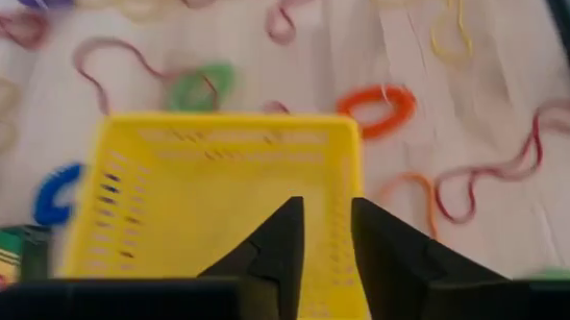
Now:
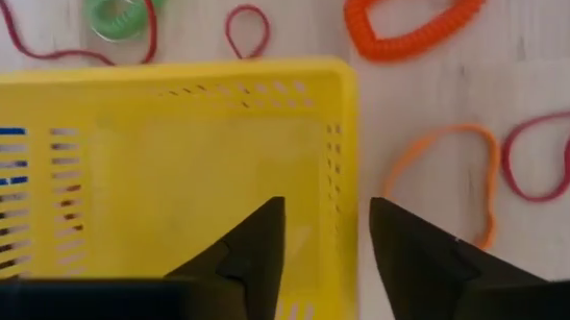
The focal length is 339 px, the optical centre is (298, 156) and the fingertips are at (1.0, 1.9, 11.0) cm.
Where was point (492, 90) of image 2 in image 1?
[424, 156]
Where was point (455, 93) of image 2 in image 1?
[403, 157]
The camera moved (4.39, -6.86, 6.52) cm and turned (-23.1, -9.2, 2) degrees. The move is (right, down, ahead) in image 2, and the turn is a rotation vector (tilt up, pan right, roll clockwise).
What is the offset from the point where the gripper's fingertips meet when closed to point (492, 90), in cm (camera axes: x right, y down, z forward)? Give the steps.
Same point in image 1: (424, 156)
Lens distortion: small
Corrected for the turn = (424, 156) rotated by (23.1, 9.2, -2) degrees = (504, -2)
Disparity in y = -2 - 90 = -92 px
Pixels from centre = -2 - 156 = -158 px
Depth = (focal length * move down - pixels from centre * move ahead) / disparity = (339 * (-6.86) - (-158) * 6.52) / (-92) = (-2325.54 - (-1030.16)) / (-92) = -1295.38 / (-92) = 14.1 cm
Right of the camera = (x - centre x) * depth / focal length = (492 - 298) * 14.1 / 339 = 8.1 cm
Down from the camera = (y - centre y) * depth / focal length = (90 - 156) * 14.1 / 339 = -2.7 cm
From the fingertips = (right, down, depth) - fingertips = (8.1, -2.7, 14.1) - (1.0, 1.9, 11.0) = (7.1, -4.6, 3.1) cm
If I closed now, would that point be between the fingertips? no
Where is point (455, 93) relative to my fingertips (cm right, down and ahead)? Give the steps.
Same point in image 1: (403, 157)
Lens distortion: small
Corrected for the turn = (403, 157) rotated by (23.1, 9.2, -2) degrees = (478, 1)
Disparity in y = 1 - 93 = -92 px
Pixels from centre = 1 - 156 = -155 px
Depth = (focal length * move down - pixels from centre * move ahead) / disparity = (339 * (-6.86) - (-155) * 6.52) / (-92) = (-2325.54 - (-1010.6)) / (-92) = -1314.94 / (-92) = 14.3 cm
Right of the camera = (x - centre x) * depth / focal length = (455 - 298) * 14.3 / 339 = 6.6 cm
Down from the camera = (y - centre y) * depth / focal length = (93 - 156) * 14.3 / 339 = -2.7 cm
From the fingertips = (right, down, depth) - fingertips = (6.6, -2.7, 14.3) - (1.0, 1.9, 11.0) = (5.6, -4.6, 3.3) cm
If I closed now, would that point be between the fingertips? no
